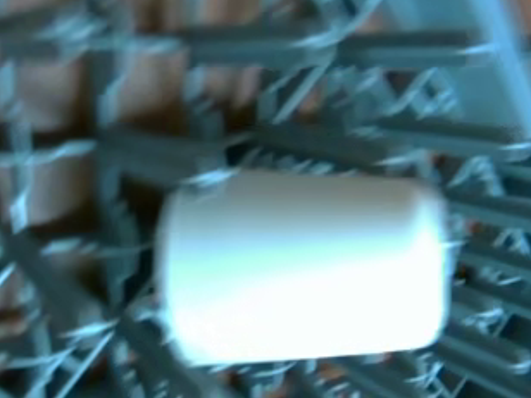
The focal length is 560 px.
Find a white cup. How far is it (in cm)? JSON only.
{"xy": [304, 257], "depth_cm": 17.2}
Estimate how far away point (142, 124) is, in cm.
23.1
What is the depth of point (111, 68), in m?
0.208
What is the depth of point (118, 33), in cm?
20.4
